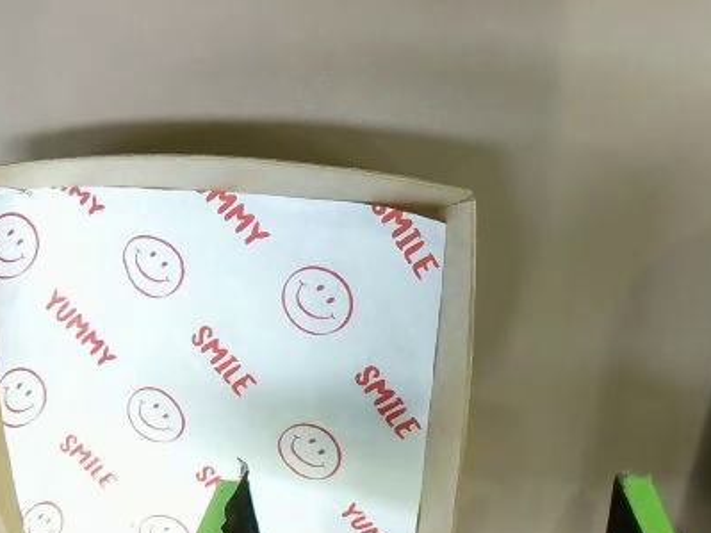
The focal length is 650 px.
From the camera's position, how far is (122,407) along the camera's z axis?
180 millimetres

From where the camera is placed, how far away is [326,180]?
0.464 ft

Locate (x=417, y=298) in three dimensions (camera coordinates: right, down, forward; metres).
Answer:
(0.015, 0.008, 0.153)

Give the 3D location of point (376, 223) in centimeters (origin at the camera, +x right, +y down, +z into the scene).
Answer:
(0.5, -1.0, 15.0)

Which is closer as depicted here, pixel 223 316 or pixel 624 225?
pixel 624 225

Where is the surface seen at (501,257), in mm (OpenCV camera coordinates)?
(34, -2, 148)

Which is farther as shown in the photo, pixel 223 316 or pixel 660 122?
pixel 223 316

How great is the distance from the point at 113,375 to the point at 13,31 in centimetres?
10.2

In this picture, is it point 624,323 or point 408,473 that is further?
point 408,473

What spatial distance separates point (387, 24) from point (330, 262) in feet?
0.19

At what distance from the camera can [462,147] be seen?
0.14 m

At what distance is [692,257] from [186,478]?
15.3 cm

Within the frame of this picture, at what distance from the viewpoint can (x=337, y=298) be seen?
0.16 metres

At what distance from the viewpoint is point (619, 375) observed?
15.0 centimetres

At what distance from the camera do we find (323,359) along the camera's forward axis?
0.537 ft

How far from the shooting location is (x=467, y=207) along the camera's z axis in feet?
0.45

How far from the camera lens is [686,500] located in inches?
6.14

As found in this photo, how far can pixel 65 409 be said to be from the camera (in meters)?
0.18

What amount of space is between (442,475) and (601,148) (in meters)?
0.09

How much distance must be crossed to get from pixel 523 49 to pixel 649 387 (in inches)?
3.49

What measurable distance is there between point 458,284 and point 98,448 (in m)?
0.12
